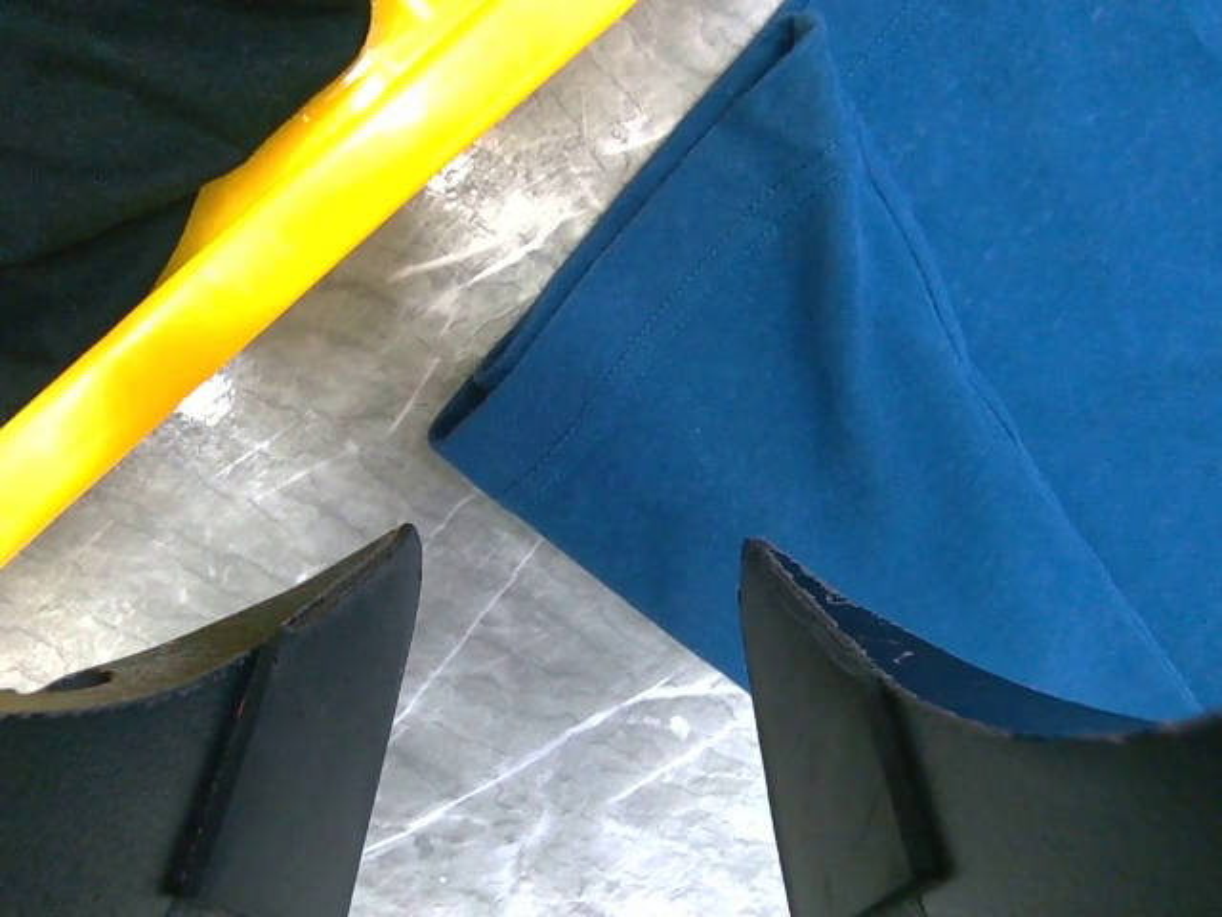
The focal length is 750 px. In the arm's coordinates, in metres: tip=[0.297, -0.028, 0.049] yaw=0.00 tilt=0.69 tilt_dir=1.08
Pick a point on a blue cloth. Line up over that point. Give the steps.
Blue cloth: at (888, 329)
Spot straight below the gripper: (536, 501)
Gap right in the picture ≈ 0.096 m
Gap up in the picture ≈ 0.038 m
Picture right, in the arm's axes = (cos(yaw), sin(yaw)) = (cos(0.00), sin(0.00)) = (1.000, 0.000)
Picture up, in the arm's axes = (-sin(yaw), cos(yaw)) = (0.000, 1.000)
Move = gap right · picture right + gap up · picture up = 0.096 · (1.000, 0.000) + 0.038 · (0.000, 1.000) = (0.096, 0.038) m
Target = tip + move = (0.297, -0.028) + (0.096, 0.038) = (0.393, 0.010) m
Distance to move = √(0.096² + 0.038²) = 0.103 m
Lined up before the move (within 0.02 m)? 0.103 ≥ 0.02, so no
